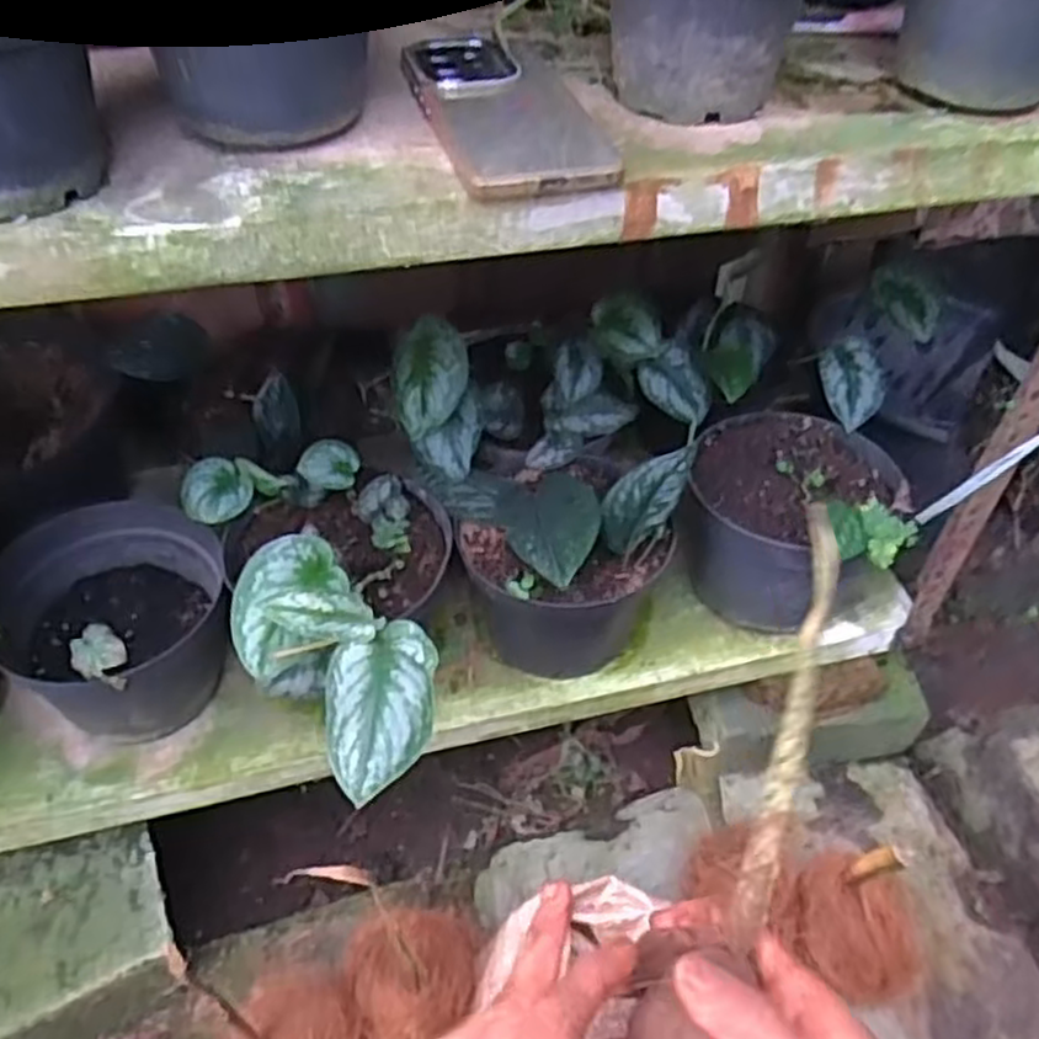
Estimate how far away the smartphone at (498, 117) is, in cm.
48.1
